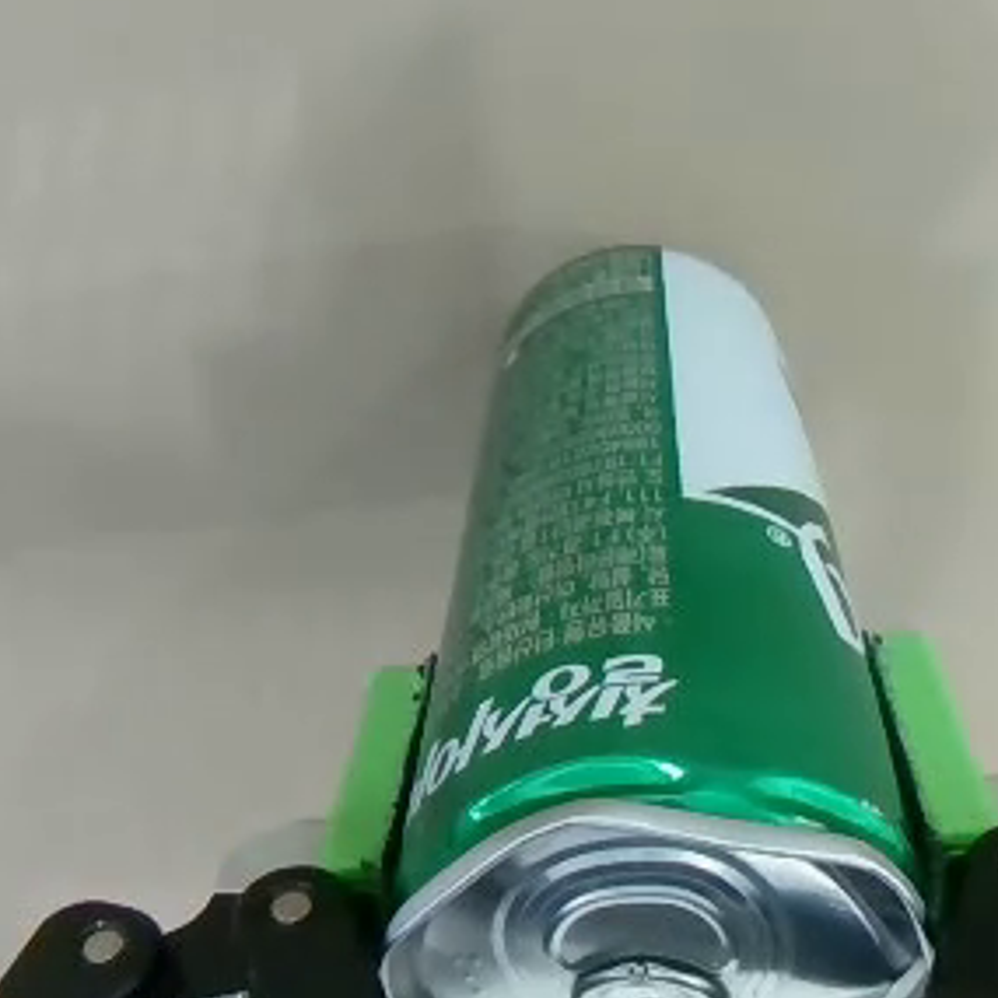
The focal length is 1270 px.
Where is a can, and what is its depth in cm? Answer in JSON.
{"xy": [660, 922], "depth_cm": 10.8}
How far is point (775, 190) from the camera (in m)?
0.227
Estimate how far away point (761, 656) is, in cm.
12.6
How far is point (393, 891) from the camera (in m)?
0.115
